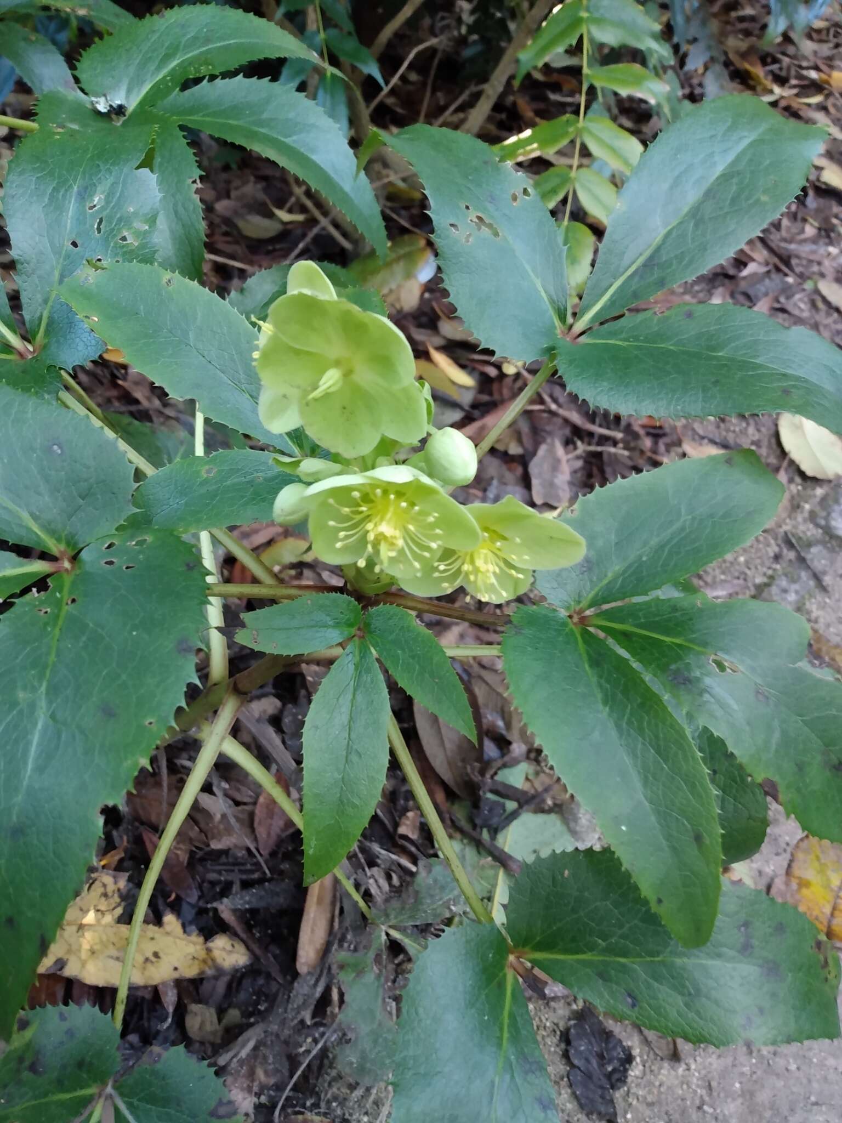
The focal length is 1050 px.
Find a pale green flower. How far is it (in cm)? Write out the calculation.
Location: (337, 369)
Opposite edges: (276, 300), (407, 443)
Span in the image = √((407 − 276)² + (443 − 300)²) = 194 px
Real span ≈ 4.6 cm
Depth = focal length × real span / span in the image = 1050 × 4.6 / 194 = 24.9 cm
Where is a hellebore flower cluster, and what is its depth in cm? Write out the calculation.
Location: (379, 491)
Opposite edges: (271, 309), (500, 602)
Span in the image = √((500 − 271)² + (602 − 309)²) = 372 px
Real span ≈ 9.2 cm
Depth = focal length × real span / span in the image = 1050 × 9.2 / 372 = 26.0 cm
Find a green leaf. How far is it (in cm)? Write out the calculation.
Location: (621, 764)
Opposite edges: (527, 609), (712, 925)
Span in the image = √((712 − 527)² + (925 − 609)²) = 366 px
Real span ≈ 9.4 cm
Depth = focal length × real span / span in the image = 1050 × 9.4 / 366 = 27.0 cm
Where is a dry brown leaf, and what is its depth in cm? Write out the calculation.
Location: (108, 942)
Opposite edges: (58, 931), (247, 960)
Span in the image = √((247 − 58)² + (960 − 931)²) = 191 px
Real span ≈ 6.5 cm
Depth = focal length × real span / span in the image = 1050 × 6.5 / 191 = 35.7 cm
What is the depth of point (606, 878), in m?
0.30
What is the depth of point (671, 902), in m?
0.26
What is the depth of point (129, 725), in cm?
24.3
